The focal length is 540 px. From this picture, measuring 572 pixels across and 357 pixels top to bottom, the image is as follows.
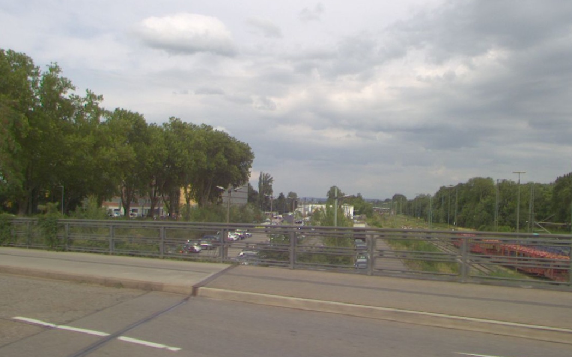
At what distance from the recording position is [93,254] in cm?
1667

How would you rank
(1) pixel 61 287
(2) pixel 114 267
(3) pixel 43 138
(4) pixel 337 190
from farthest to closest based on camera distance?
1. (3) pixel 43 138
2. (4) pixel 337 190
3. (2) pixel 114 267
4. (1) pixel 61 287

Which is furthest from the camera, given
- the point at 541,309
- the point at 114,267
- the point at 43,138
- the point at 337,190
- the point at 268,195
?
the point at 268,195

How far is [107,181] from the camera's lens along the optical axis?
7768 centimetres

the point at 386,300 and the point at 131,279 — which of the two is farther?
the point at 131,279

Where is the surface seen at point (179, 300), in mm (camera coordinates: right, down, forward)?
(-1899, 2102, 9476)

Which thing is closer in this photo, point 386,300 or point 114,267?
point 386,300

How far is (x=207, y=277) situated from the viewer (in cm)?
1151

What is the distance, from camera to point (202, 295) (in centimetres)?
997

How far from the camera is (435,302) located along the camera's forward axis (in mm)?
8853

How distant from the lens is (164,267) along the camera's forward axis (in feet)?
43.5

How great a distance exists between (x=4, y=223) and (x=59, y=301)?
12599 millimetres

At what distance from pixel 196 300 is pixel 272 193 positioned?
2613 inches

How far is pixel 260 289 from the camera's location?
10.1 metres

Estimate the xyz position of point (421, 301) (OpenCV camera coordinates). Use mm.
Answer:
(2258, 1985, 8891)

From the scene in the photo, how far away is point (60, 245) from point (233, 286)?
10162mm

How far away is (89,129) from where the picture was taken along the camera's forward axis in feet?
241

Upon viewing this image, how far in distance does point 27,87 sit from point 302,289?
57.4m

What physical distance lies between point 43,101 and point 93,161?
30.7 feet

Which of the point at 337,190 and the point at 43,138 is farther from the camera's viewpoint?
the point at 43,138

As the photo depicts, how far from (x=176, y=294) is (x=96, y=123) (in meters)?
69.3

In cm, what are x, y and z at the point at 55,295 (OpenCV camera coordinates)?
(-424, 208, 979)

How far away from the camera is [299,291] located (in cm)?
989
